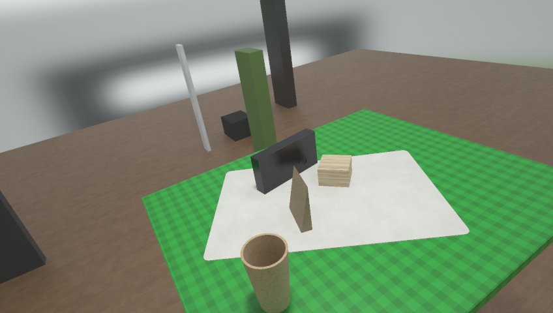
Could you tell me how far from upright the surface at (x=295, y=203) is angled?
13°
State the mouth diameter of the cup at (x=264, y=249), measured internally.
6.9 cm
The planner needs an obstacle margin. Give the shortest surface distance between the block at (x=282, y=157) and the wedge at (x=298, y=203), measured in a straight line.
9.2 cm
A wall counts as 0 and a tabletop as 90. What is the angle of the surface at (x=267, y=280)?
5°
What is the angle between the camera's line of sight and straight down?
62°
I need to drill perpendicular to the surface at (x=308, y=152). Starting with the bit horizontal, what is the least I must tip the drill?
0°
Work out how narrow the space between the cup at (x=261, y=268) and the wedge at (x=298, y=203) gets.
14.1 cm
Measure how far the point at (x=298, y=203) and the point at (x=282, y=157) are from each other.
17.5 cm
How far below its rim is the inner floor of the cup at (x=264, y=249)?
11.4 cm
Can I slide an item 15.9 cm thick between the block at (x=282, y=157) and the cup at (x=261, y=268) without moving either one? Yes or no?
yes
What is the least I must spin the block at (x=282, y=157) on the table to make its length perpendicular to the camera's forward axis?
40°
